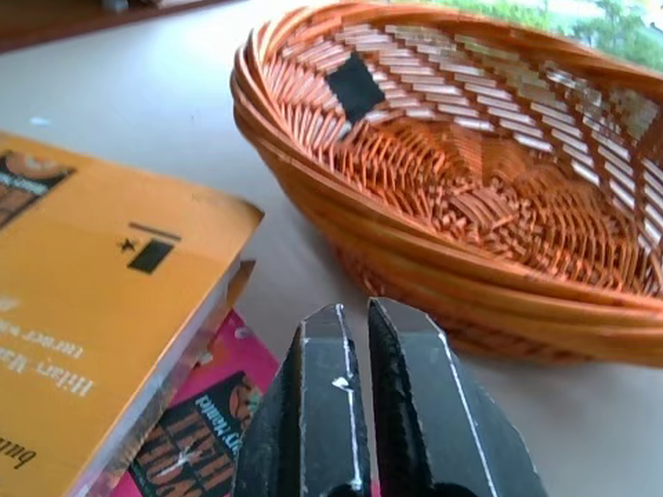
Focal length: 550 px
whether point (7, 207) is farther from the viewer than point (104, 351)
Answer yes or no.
Yes

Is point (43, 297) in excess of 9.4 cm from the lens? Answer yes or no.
Yes

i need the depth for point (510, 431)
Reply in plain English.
It's 6.7 cm away.

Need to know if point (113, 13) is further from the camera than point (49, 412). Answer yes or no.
Yes

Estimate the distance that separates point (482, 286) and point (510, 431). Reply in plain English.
The distance is about 7.6 cm.

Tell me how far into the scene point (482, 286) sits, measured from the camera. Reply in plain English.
Approximately 13.9 cm.

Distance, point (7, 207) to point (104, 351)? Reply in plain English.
About 7.4 cm, straight-line.

